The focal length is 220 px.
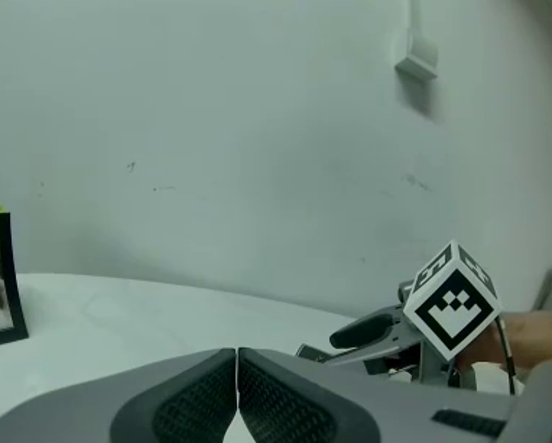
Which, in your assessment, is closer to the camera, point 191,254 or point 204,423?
point 204,423

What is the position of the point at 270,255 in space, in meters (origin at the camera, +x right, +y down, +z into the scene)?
(-0.009, 0.069, 0.442)

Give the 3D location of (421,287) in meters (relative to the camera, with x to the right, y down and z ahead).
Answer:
(0.139, 0.059, 0.189)

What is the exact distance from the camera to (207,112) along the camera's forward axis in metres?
0.39

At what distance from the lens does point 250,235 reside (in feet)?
1.41

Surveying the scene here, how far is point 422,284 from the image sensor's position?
19.2cm

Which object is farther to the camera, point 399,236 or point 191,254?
point 399,236

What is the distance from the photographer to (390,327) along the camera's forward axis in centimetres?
22.1

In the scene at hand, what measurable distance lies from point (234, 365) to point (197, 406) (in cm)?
2.9

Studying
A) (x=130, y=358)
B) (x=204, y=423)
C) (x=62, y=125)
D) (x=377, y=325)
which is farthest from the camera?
(x=62, y=125)

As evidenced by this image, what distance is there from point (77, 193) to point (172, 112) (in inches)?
10.97

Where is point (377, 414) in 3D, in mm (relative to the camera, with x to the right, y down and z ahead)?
(34, 57, 51)

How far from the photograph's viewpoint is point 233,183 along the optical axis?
1.350ft

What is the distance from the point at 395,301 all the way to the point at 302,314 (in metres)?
0.26

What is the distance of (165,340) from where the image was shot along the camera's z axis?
0.24m

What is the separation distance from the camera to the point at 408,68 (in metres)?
0.41

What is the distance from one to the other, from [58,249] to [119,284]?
9.39 inches

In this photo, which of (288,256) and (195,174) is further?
(288,256)

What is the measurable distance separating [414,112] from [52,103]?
2.685 ft

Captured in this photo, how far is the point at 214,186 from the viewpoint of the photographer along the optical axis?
40.7cm

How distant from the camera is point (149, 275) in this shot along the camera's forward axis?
0.41 meters

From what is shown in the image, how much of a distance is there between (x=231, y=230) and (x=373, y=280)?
0.34m

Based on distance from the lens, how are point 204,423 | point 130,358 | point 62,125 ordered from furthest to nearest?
1. point 62,125
2. point 130,358
3. point 204,423
